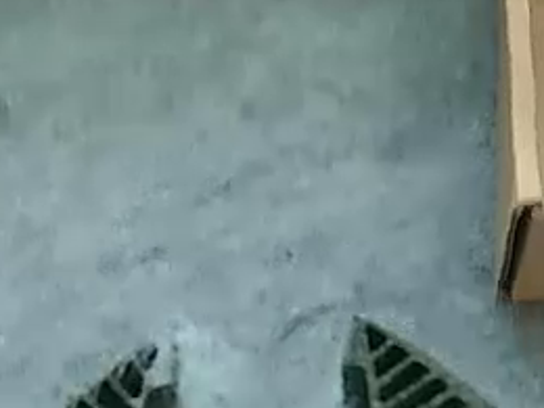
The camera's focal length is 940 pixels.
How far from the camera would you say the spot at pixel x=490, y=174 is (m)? 0.272 m
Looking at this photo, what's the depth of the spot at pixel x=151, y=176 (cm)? 28.0 cm
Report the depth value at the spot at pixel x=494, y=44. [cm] 30.4 cm
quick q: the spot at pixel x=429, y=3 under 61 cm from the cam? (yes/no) yes
